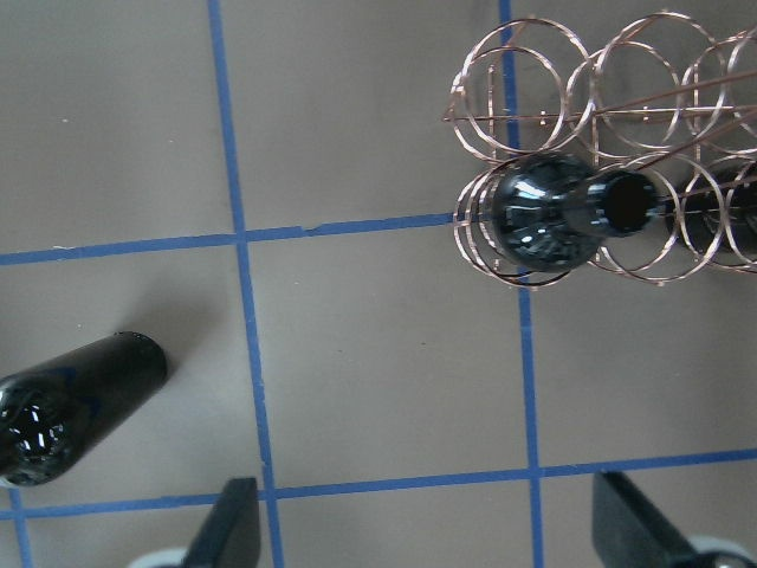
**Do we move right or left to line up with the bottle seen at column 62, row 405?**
Left

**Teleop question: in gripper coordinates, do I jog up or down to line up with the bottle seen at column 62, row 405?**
Down

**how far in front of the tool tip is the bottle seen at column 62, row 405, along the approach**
Around 180 mm

